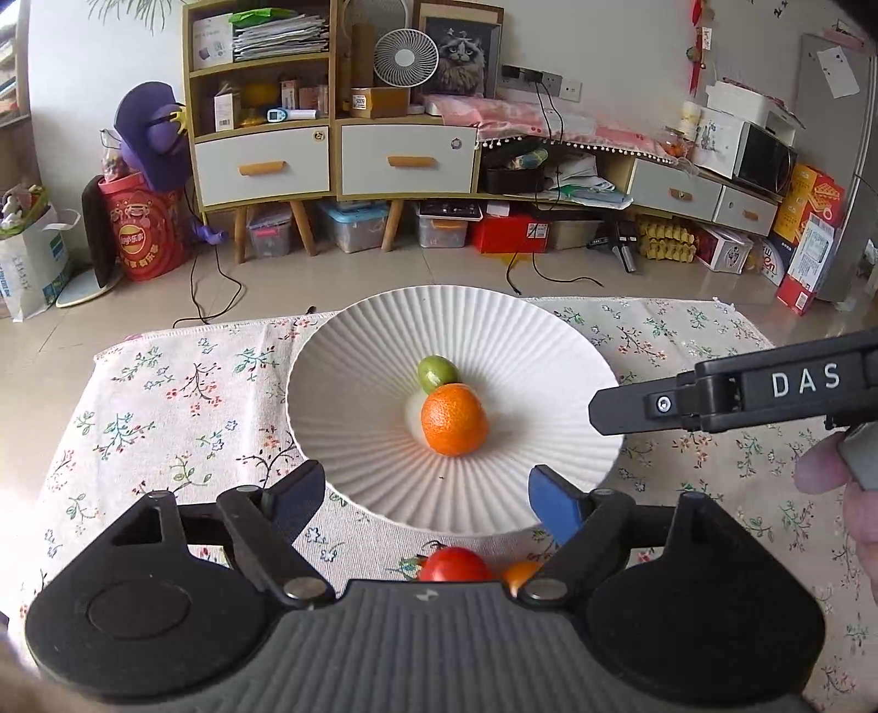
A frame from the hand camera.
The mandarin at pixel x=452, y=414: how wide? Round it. Approx. 4 centimeters
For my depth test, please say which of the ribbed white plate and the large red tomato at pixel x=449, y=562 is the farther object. The ribbed white plate
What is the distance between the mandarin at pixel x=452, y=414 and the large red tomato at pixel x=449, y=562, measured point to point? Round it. Approx. 8 centimeters
